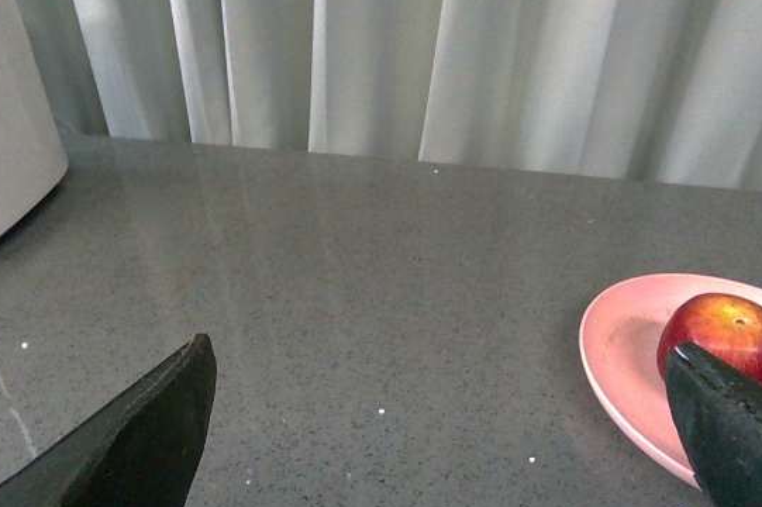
Estimate depth: the apple. Answer in a sentence.
The apple appears at a camera distance of 36.3 cm.
how much do we shift the wrist sideways to center the fingers on the plate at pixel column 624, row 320
Answer in a sentence.
Seen from the wrist camera, the plate is offset from the fingertips by 19.4 cm right.
Is the apple leftwards compared to the claw? (yes/no)
No
What is the remaining forward travel for the fingers to reach the plate? Answer in a sentence.
The gripper's remaining advance to be level with the plate is 29.5 cm.
